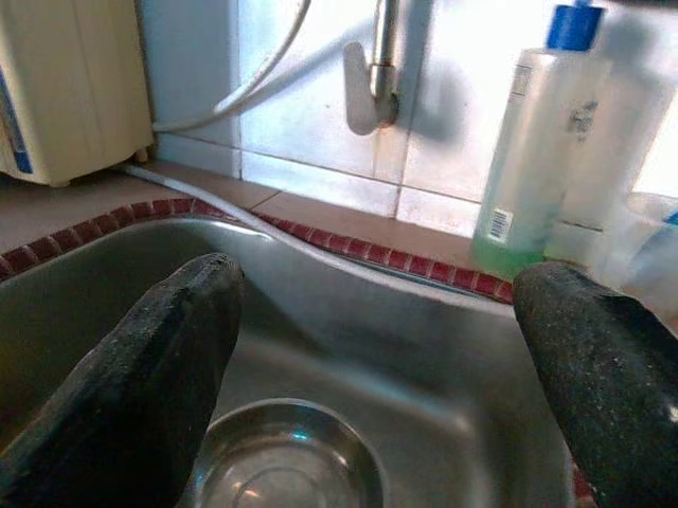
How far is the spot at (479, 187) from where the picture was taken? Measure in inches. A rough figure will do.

16 in

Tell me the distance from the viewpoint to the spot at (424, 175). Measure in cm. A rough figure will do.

41 cm

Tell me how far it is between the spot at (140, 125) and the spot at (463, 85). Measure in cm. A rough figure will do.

35 cm

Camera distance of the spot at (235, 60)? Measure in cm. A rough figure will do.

44 cm

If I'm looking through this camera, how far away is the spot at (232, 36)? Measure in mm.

427 mm

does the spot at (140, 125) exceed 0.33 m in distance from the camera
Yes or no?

yes

